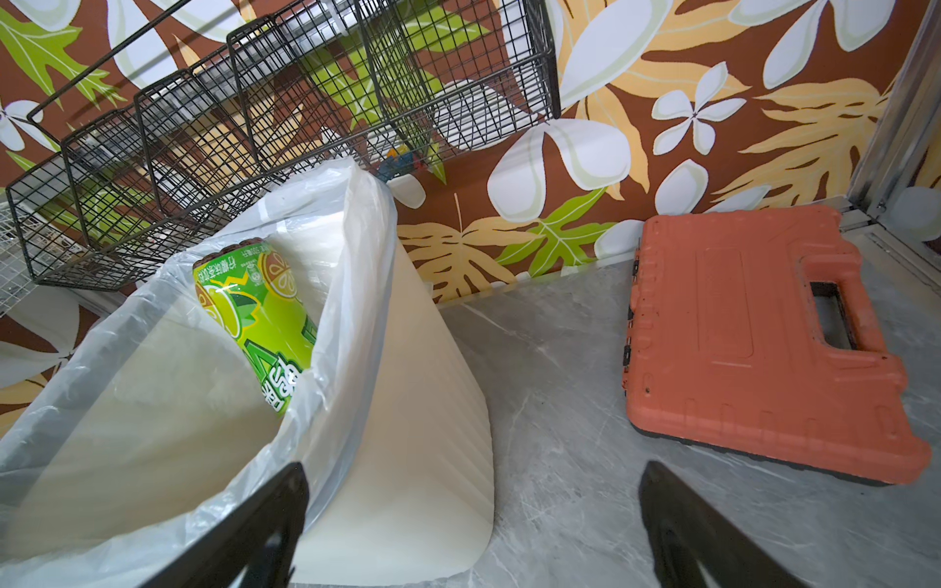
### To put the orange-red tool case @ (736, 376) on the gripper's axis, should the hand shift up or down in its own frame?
down

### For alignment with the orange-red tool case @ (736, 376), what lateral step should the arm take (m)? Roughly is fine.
right by 0.24

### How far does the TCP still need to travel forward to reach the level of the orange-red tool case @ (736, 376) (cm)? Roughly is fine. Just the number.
17

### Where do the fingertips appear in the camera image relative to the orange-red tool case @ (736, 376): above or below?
below

